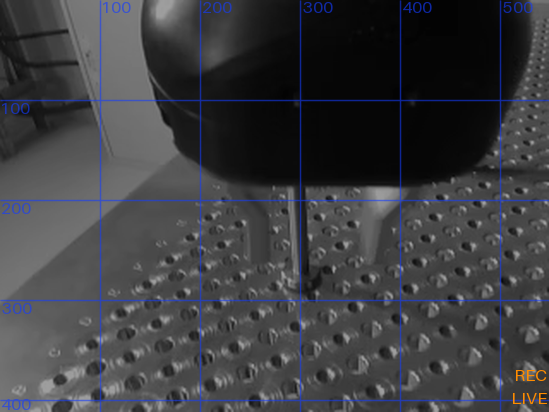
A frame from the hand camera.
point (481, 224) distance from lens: 27.9 cm
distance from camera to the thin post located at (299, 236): 23.5 cm
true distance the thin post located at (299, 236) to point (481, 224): 10.9 cm
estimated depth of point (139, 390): 20.7 cm
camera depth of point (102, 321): 24.0 cm
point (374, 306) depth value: 23.5 cm
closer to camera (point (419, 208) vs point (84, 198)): Point (419, 208)
